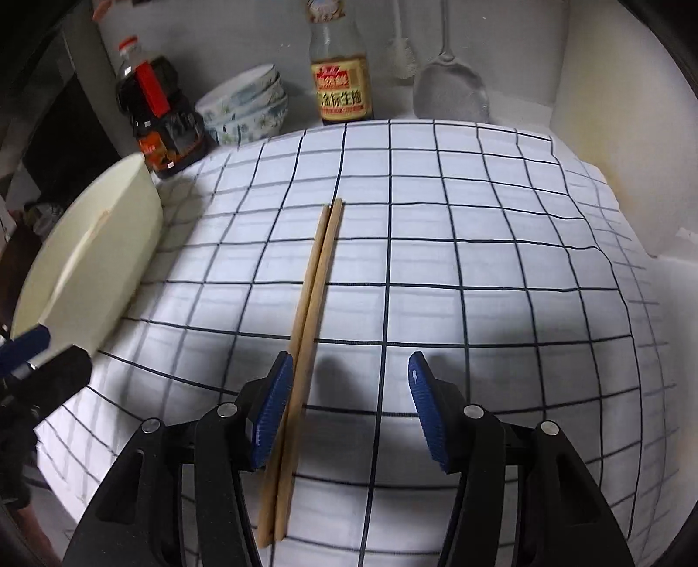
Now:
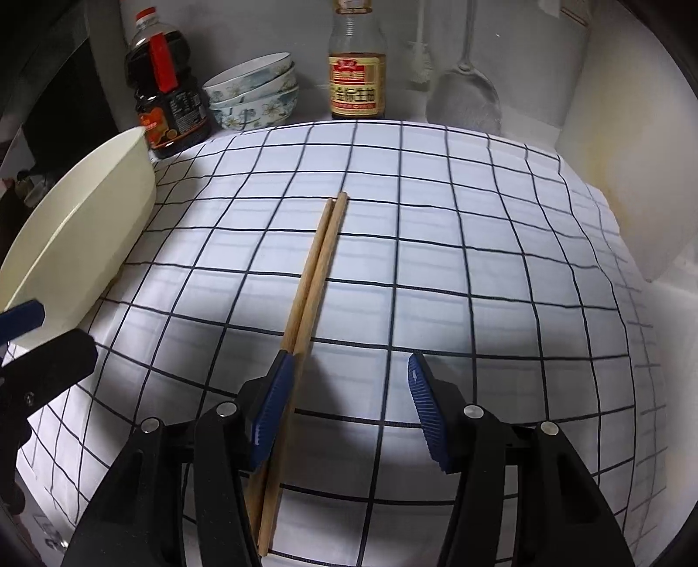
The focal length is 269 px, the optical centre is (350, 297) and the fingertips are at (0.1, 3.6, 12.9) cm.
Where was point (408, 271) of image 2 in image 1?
[402, 269]
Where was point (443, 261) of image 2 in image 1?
[435, 255]
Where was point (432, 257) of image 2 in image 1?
[425, 254]
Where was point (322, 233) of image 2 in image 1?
[320, 240]
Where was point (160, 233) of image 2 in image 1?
[170, 252]
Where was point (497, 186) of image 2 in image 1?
[488, 175]
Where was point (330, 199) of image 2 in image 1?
[326, 205]
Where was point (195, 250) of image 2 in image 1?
[204, 266]
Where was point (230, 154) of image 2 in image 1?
[229, 170]
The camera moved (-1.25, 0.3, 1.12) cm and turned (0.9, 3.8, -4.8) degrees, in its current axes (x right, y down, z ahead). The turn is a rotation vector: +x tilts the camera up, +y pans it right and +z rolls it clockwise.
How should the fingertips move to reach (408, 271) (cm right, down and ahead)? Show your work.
Same point in image 1: (402, 269)
Lens distortion: small
Without the rotation = (402, 269) rotated by (-0.9, -3.8, 4.8) degrees = (386, 277)
Disparity in x = 386 - 408 = -22 px
Pixels from centre = 386 - 350 = 36 px
Depth = (focal length * move right - pixels from centre * move ahead) / disparity = (269 * (-1.25) - 36 * 1.12) / (-22) = (-336.25 - 40.32) / (-22) = -376.57 / (-22) = 17.1 cm
Right of the camera = (x - centre x) * depth / focal length = (408 - 350) * 17.1 / 269 = 3.7 cm
Down from the camera = (y - centre y) * depth / focal length = (271 - 297) * 17.1 / 269 = -1.7 cm
From the fingertips = (right, down, depth) - fingertips = (3.7, -1.7, 17.1) - (0.1, 3.6, 12.9) = (3.6, -5.3, 4.2) cm
Between the fingers? no
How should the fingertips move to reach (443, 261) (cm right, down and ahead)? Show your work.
Same point in image 1: (435, 255)
Lens distortion: small
Without the rotation = (435, 255) rotated by (-0.9, -3.8, 4.8) degrees = (419, 266)
Disparity in x = 419 - 443 = -24 px
Pixels from centre = 419 - 350 = 69 px
Depth = (focal length * move right - pixels from centre * move ahead) / disparity = (269 * (-1.25) - 69 * 1.12) / (-24) = (-336.25 - 77.28) / (-24) = -413.53 / (-24) = 17.2 cm
Right of the camera ≈ 6.2 cm
Down from the camera ≈ -2.5 cm
From the fingertips = (right, down, depth) - fingertips = (6.2, -2.5, 17.2) - (0.1, 3.6, 12.9) = (6.1, -6.1, 4.3) cm
Between the fingers? no
